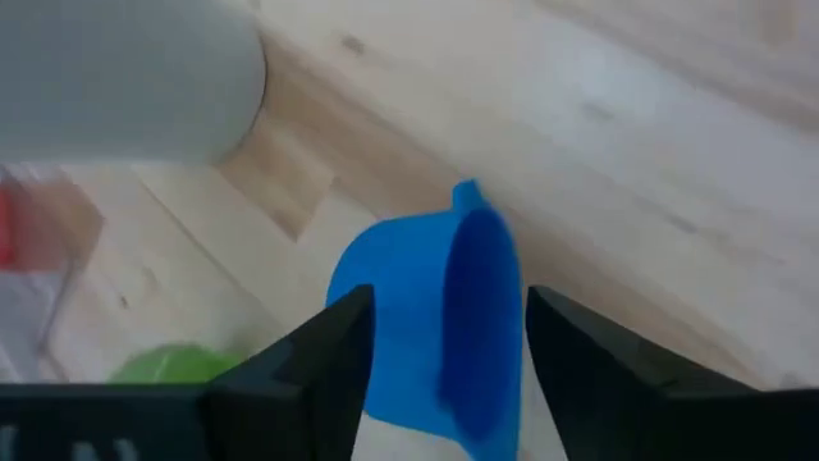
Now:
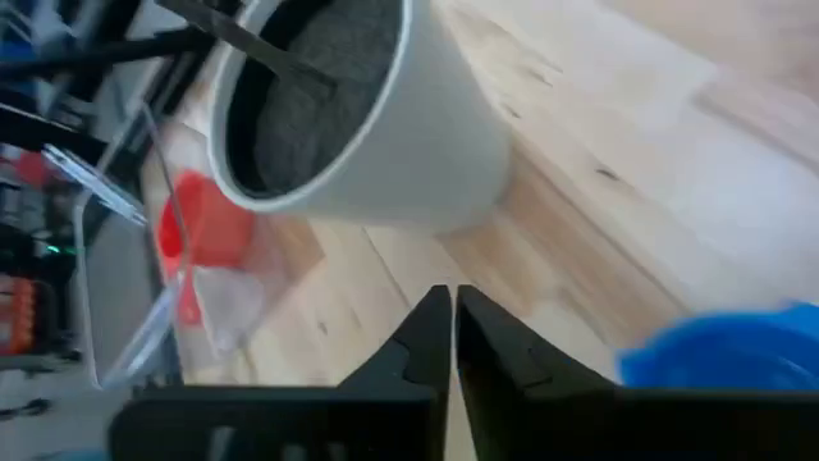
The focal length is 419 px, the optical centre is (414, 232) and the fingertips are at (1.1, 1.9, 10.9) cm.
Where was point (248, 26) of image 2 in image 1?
out of view
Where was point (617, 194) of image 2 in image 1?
[364, 62]
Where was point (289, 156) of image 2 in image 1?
out of view
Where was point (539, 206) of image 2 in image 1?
[298, 97]
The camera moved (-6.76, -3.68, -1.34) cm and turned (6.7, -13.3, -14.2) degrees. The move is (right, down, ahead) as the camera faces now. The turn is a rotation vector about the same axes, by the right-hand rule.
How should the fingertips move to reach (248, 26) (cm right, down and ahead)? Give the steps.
Match in image 1: out of view, so can't triangulate
Depth ≈ 22.3 cm
Right of the camera ≈ -8.9 cm
Down from the camera ≈ -11.1 cm
From the fingertips = (right, down, depth) - fingertips = (-8.9, -11.1, 22.3) - (1.1, 1.9, 10.9) = (-10.0, -13.0, 11.4) cm
If I closed now, would that point be between the fingertips? no
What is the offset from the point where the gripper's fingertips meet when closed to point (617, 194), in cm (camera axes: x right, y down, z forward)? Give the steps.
Match in image 1: (364, 62)
Lens distortion: small
With the camera's turn undone = (364, 62) rotated by (-6.7, 13.3, 14.2) degrees = (497, 120)
Parallax in x = 497 - 617 = -120 px
Pixels from centre = 497 - 414 = 83 px
Depth = (focal length · move right - pixels from centre · move ahead) / parallax = (419 · (-6.76) - 83 · (-1.34)) / (-120) = (-2832.44 - (-111.22)) / (-120) = -2721.22 / (-120) = 22.7 cm
Right of the camera = (x - centre x) · depth / focal length = (617 - 414) · 22.7 / 419 = 11.0 cm
Down from the camera = (y - centre y) · depth / focal length = (194 - 232) · 22.7 / 419 = -2.1 cm
From the fingertips = (right, down, depth) - fingertips = (11.0, -2.1, 22.7) - (1.1, 1.9, 10.9) = (9.9, -4.0, 11.8) cm
If I closed now, would that point be between the fingertips? no
